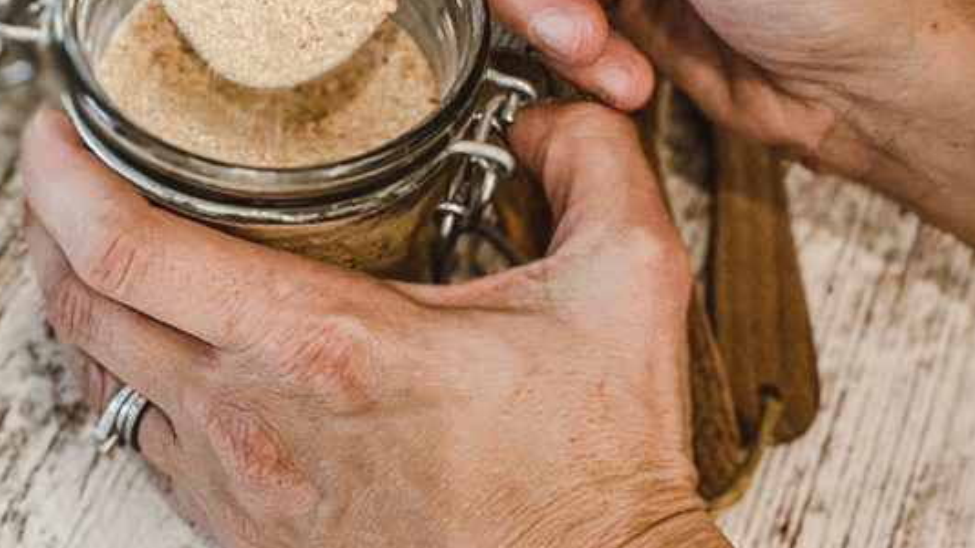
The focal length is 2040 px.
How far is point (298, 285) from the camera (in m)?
0.346
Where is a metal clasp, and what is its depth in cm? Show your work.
Location: (481, 172)
Opposite edges: (442, 278), (510, 73)
Apparent span = sqrt((510 - 442)**2 + (278 - 73)**2) = 216 px
Real span ~ 3.9 cm
Distance = focal length * real span / apparent span = 2040 * 3.9 / 216 = 36.8 cm
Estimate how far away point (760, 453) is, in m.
0.386
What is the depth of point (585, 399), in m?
0.344
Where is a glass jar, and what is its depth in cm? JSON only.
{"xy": [2, 35], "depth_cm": 39.6}
